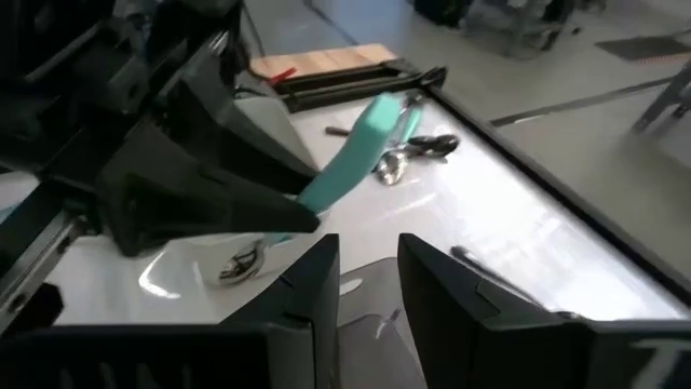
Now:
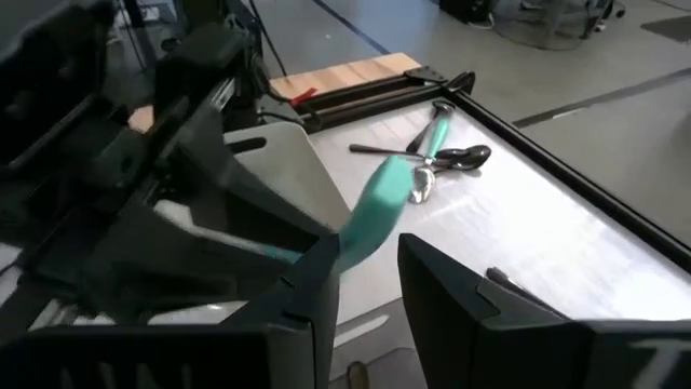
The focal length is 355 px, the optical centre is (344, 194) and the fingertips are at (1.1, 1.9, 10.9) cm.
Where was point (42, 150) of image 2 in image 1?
[57, 67]
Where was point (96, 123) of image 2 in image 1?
[103, 52]
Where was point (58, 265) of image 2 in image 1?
[72, 173]
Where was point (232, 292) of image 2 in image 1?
[227, 223]
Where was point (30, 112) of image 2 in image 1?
[50, 28]
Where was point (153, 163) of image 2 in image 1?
[153, 100]
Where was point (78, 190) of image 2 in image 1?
[86, 112]
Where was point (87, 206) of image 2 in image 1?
[94, 128]
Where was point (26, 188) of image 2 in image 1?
[41, 102]
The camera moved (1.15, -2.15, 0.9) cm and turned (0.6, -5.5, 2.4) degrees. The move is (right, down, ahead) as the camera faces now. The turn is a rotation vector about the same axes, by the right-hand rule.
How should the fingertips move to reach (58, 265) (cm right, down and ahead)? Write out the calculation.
Same point in image 1: (72, 173)
Lens distortion: small
With the camera's turn undone = (72, 173) rotated by (-0.6, 5.5, -2.4) degrees = (122, 188)
Shift in y = 188 − 265 = -77 px
Pixels from centre = 188 − 194 = -6 px
Depth = (focal length × move down − pixels from centre × move ahead) ÷ shift = (355 × (-2.15) − (-6) × 0.9) ÷ (-77) = (-763.25 − (-5.4)) ÷ (-77) = -757.85 ÷ (-77) = 9.8 cm
Right of the camera = (x − centre x) × depth ÷ focal length = (58 − 344) × 9.8 ÷ 355 = -7.9 cm
Down from the camera = (y − centre y) × depth ÷ focal length = (265 − 194) × 9.8 ÷ 355 = 2.0 cm
From the fingertips = (right, down, depth) − fingertips = (-7.9, 2.0, 9.8) − (1.1, 1.9, 10.9) = (-9.0, 0.1, -1.1) cm
Between the fingers? no
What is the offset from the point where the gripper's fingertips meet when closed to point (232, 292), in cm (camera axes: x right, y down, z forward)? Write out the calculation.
Same point in image 1: (227, 223)
Lens distortion: small
With the camera's turn undone = (227, 223) rotated by (-0.6, 5.5, -2.4) degrees = (265, 230)
Shift in y = 230 − 292 = -62 px
Pixels from centre = 230 − 194 = 36 px
Depth = (focal length × move down − pixels from centre × move ahead) ÷ shift = (355 × (-2.15) − 36 × 0.9) ÷ (-62) = (-763.25 − 32.4) ÷ (-62) = -795.65 ÷ (-62) = 12.8 cm
Right of the camera = (x − centre x) × depth ÷ focal length = (232 − 344) × 12.8 ÷ 355 = -4.0 cm
Down from the camera = (y − centre y) × depth ÷ focal length = (292 − 194) × 12.8 ÷ 355 = 3.5 cm
From the fingertips = (right, down, depth) − fingertips = (-4.0, 3.5, 12.8) − (1.1, 1.9, 10.9) = (-5.1, 1.6, 1.9) cm
Between the fingers? no
